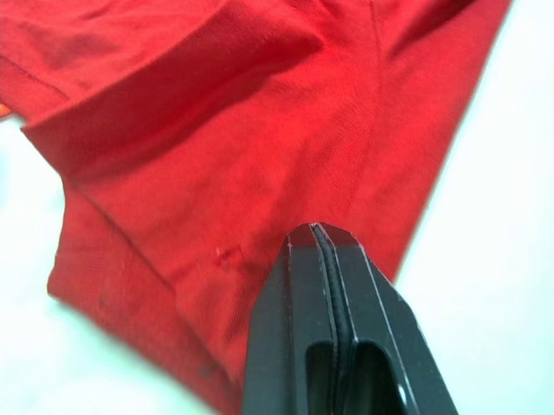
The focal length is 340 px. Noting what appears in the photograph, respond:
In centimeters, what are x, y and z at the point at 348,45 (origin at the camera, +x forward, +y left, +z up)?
(12.8, -2.7, 6.1)

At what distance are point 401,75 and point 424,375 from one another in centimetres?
10.4

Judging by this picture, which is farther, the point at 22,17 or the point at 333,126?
the point at 22,17

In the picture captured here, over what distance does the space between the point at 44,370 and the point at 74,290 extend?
22mm

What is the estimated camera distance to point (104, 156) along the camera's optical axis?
108mm

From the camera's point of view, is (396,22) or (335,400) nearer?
(335,400)

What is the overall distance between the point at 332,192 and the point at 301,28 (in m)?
0.064

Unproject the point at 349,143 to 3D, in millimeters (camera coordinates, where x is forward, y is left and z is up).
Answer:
(109, -23, 20)

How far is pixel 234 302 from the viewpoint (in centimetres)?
8.3

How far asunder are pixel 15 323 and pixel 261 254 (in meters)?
0.077

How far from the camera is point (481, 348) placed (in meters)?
0.085

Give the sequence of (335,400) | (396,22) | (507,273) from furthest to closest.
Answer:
(396,22), (507,273), (335,400)

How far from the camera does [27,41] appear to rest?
154mm

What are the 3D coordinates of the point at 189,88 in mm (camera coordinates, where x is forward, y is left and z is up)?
(111, 28, 39)

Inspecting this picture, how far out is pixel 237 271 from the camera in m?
0.087

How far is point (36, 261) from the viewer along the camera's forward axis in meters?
0.110

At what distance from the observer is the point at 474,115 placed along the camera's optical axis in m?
0.116

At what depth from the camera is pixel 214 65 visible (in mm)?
111

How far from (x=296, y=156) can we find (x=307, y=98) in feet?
0.082

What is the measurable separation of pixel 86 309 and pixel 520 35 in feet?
0.603

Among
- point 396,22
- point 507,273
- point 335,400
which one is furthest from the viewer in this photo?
point 396,22

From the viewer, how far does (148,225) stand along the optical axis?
0.324 feet
